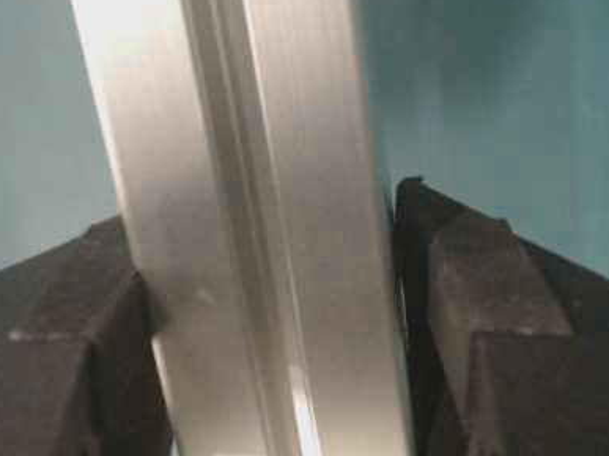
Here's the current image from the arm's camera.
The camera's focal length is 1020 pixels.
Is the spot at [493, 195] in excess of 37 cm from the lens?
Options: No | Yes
No
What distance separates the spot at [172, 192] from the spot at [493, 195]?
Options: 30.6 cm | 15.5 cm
15.5 cm
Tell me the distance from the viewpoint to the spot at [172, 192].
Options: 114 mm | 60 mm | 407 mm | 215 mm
114 mm
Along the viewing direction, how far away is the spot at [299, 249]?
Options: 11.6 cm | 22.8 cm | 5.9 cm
11.6 cm
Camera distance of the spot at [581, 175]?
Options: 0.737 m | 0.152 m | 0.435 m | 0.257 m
0.257 m
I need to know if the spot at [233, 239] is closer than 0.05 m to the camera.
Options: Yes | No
No
